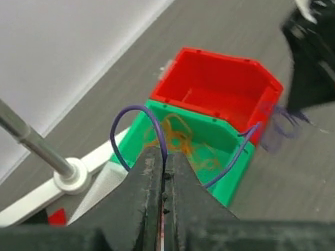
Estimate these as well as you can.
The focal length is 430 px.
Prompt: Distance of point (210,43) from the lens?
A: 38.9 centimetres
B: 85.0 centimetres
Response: B

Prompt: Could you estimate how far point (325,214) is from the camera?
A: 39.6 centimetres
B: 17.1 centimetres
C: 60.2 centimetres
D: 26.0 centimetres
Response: C

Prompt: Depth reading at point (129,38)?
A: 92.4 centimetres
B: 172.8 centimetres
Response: A

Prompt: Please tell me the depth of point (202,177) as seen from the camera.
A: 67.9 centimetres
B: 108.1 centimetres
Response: A

